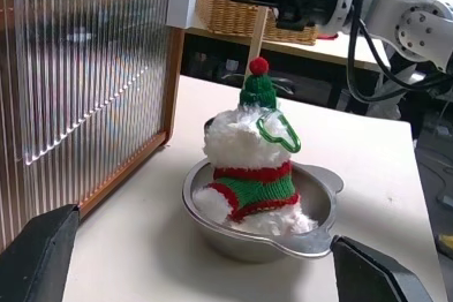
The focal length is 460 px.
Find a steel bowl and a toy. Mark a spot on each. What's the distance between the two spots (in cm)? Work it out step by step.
Steel bowl: at (319, 185), depth ≈ 36.0 cm
Toy: at (253, 196), depth ≈ 33.5 cm
Offset in the image plane ≈ 5.8 cm
Depth offset = 36.0 - 33.5 = 2.5 cm
Straight-line distance = √(offset in the image plane² + depth offset²) = √(5.8² + 2.5²) = 6.3 cm
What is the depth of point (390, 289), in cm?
8.3
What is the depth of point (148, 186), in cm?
41.3
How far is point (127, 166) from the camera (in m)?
0.403
